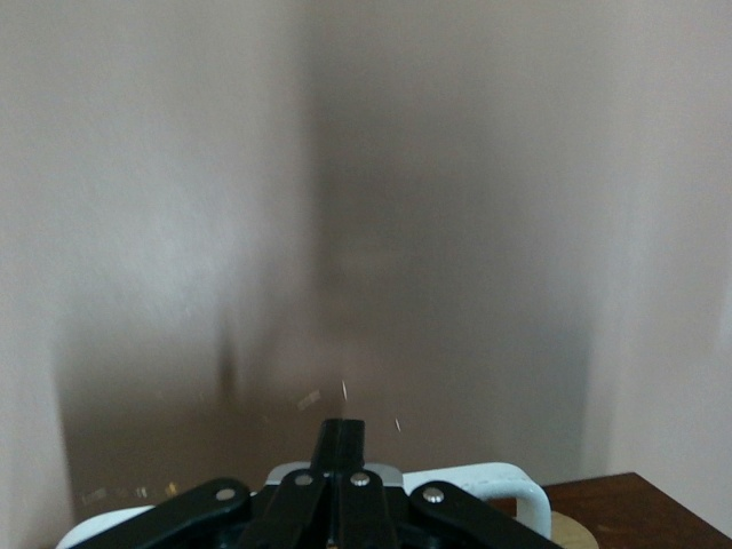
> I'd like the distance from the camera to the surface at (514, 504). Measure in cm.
Maybe 20.1 centimeters.
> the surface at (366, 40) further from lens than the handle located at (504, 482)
yes
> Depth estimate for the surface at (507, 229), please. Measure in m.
Roughly 0.302 meters.
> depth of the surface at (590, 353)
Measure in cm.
That's 33.2 centimeters.
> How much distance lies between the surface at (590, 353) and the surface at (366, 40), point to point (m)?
Just about 0.270 meters.
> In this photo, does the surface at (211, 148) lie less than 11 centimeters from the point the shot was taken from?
no
